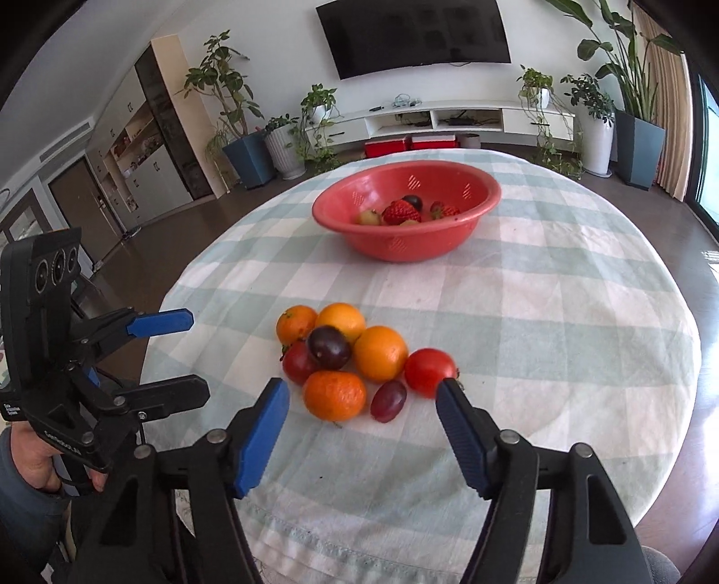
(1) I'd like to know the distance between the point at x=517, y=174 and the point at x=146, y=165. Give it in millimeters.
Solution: 4290 millimeters
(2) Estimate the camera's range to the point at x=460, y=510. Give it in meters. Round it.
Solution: 0.11 meters
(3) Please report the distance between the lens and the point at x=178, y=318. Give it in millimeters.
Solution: 191 millimeters
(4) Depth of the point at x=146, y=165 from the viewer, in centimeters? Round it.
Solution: 255 centimeters
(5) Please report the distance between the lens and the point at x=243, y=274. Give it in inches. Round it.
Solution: 13 inches
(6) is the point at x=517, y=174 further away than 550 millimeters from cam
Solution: no
